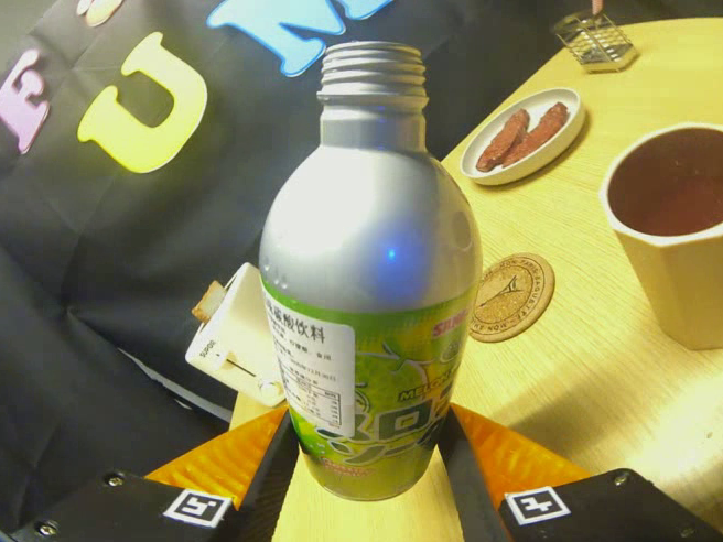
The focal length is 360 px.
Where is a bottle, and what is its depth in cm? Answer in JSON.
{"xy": [367, 253], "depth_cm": 7.7}
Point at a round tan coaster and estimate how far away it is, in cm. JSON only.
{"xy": [519, 279], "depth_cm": 30.2}
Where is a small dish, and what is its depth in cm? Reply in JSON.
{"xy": [539, 103], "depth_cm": 47.3}
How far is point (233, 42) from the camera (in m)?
0.562
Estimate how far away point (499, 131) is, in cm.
50.6
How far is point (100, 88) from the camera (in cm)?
54.4
